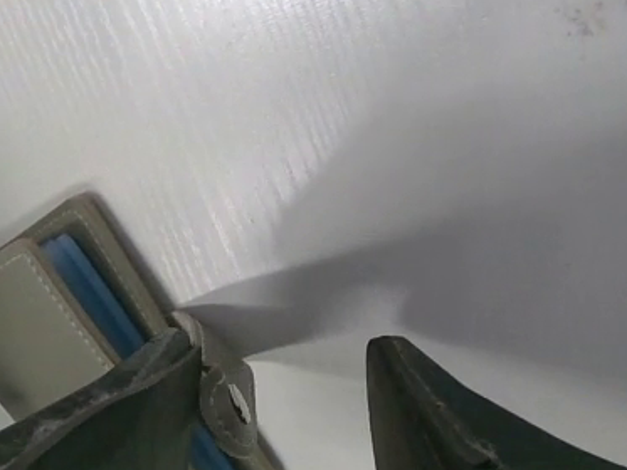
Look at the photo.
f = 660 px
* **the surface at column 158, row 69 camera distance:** 0.16 metres
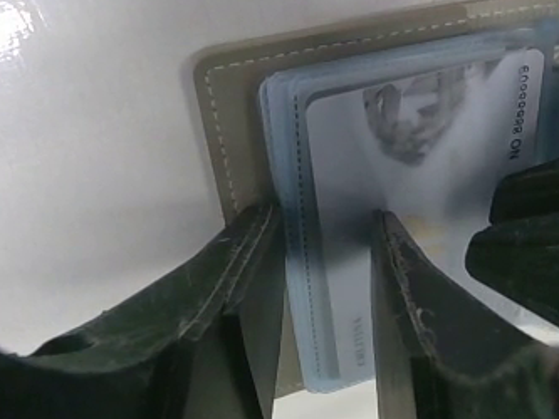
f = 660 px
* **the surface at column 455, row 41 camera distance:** 0.13 metres
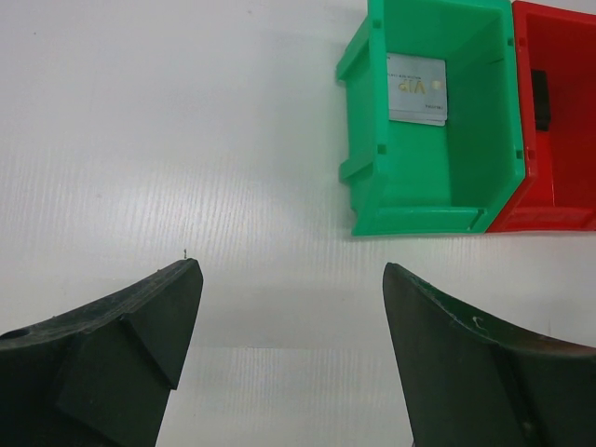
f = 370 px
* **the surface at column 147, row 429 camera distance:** 0.10 metres
